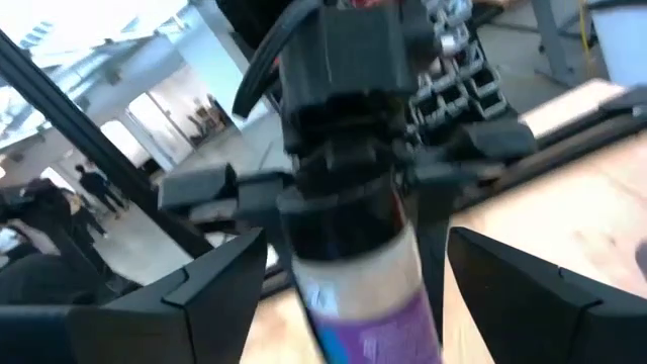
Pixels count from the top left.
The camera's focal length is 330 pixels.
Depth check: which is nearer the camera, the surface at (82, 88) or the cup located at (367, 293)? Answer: It looks like the cup located at (367, 293) is nearer.
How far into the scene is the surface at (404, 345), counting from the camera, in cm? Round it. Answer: Looks like 12 centimetres.
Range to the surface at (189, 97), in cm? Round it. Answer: Close to 518 centimetres.
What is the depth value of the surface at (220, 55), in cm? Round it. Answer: 517 centimetres, roughly.
